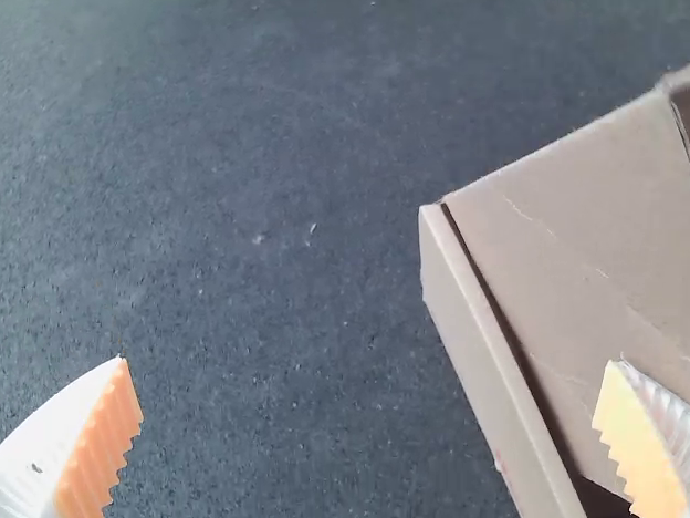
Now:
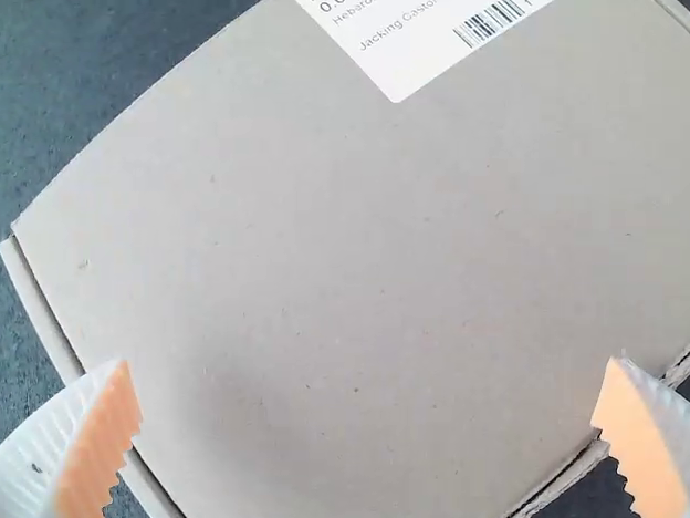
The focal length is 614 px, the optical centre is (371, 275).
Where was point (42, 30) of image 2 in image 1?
[312, 49]
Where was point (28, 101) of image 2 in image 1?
[299, 114]
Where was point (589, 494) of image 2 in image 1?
out of view
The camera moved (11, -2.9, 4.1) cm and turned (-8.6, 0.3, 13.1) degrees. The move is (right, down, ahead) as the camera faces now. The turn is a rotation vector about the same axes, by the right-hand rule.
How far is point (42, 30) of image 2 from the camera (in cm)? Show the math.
Match in image 1: (312, 49)
Lens distortion: too large to triangulate
Estimated depth ≈ 25.5 cm
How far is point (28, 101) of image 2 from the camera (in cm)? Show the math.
Match in image 1: (299, 114)
Lens distortion: too large to triangulate
Estimated depth ≈ 24.5 cm
